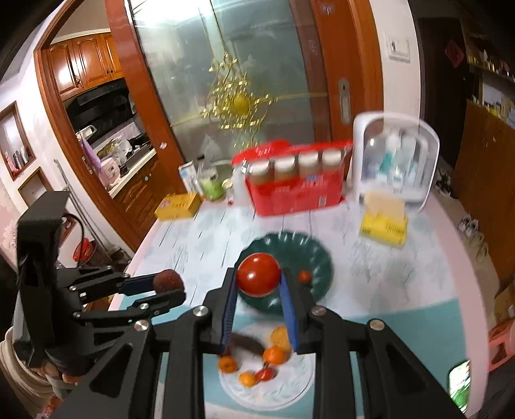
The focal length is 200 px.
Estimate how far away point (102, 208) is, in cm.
106.5
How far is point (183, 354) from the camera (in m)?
0.055
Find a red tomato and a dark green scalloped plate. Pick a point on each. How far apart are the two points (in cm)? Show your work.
Red tomato: pixel (258, 275), depth ≈ 11.1 cm
Dark green scalloped plate: pixel (297, 252), depth ≈ 50.7 cm
Difference in the image plane ≈ 11.5 cm
Depth difference = 50.7 - 11.1 = 39.6 cm
Total distance = sqrt(difference in the image plane^2 + depth difference^2) = sqrt(11.5^2 + 39.6^2) = 41.2 cm
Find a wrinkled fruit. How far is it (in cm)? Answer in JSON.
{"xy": [228, 365], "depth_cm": 30.9}
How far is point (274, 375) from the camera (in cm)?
30.5
